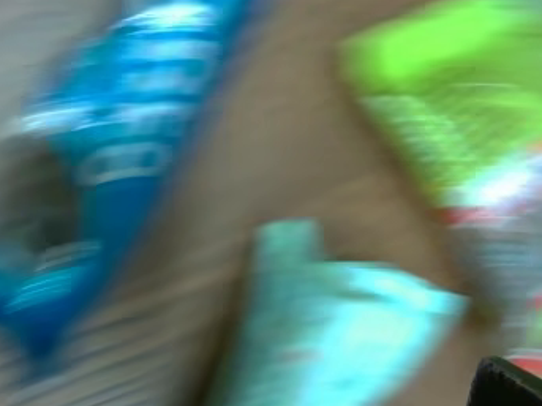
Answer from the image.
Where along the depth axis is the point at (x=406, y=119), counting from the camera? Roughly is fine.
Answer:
10 inches.
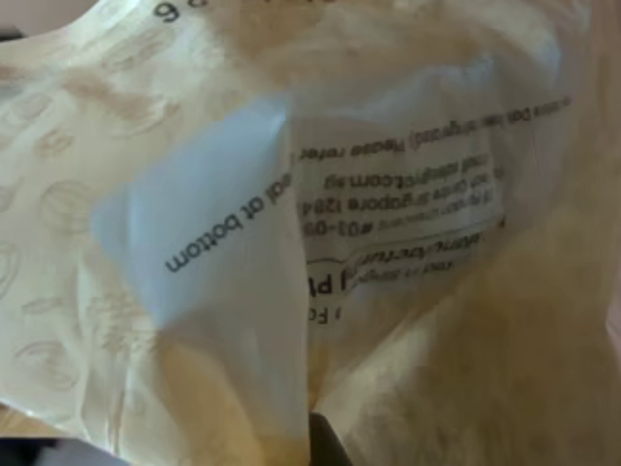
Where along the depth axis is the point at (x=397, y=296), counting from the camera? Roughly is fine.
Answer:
4 inches.
